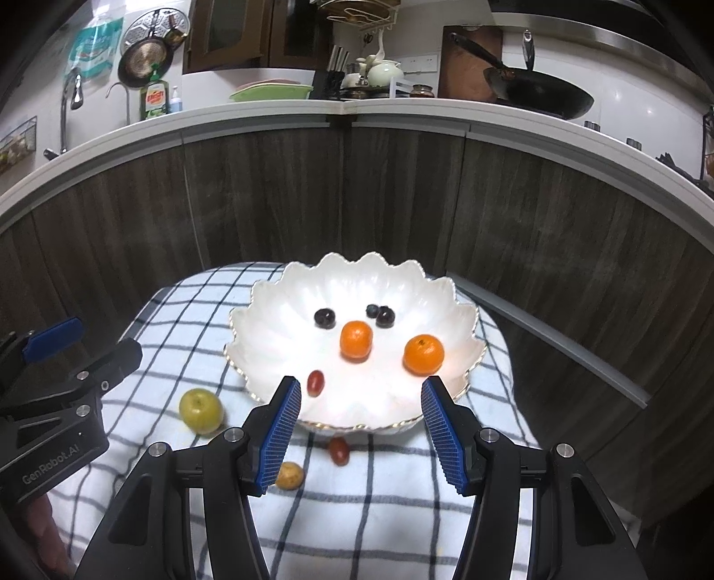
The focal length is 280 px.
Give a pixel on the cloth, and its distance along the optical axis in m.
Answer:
[396, 472], 0.217 m

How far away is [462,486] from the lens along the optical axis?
2.43 inches

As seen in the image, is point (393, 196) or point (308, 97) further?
point (308, 97)

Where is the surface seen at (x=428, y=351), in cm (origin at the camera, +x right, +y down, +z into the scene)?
(7.3, 4.8, 29.0)

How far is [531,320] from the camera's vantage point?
49.2cm

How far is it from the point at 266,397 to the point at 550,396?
60.2 cm

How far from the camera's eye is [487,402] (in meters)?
0.274

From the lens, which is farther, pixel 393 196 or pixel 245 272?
pixel 393 196

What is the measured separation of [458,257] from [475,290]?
0.083 metres

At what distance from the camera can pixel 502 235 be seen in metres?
0.477

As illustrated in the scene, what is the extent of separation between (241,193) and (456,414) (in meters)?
0.667

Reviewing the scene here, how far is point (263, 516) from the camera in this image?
0.570 ft

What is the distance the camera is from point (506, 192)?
1.415 ft

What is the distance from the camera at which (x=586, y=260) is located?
14.07 inches

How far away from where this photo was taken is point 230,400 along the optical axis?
0.272 meters

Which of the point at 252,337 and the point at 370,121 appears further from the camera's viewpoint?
the point at 370,121

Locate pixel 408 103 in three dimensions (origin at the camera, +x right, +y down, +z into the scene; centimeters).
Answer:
(10.3, -44.2, 46.9)

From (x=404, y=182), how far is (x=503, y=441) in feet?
2.081
